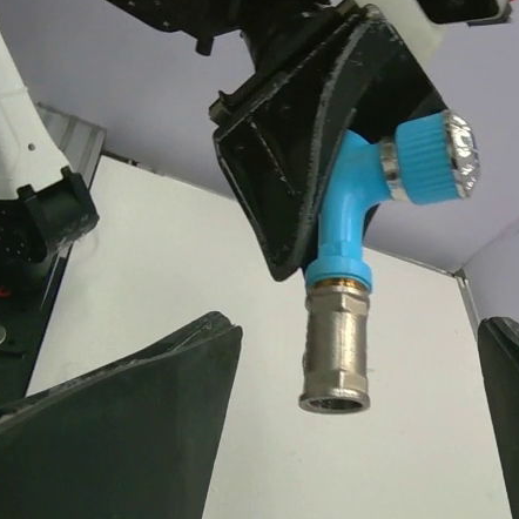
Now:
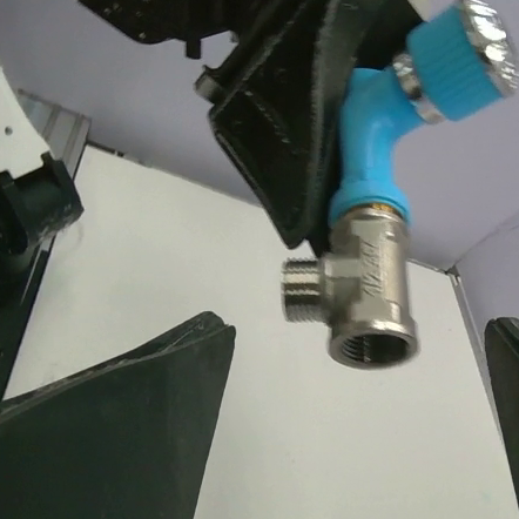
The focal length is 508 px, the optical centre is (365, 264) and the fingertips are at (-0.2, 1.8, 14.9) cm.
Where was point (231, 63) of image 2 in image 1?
[242, 93]
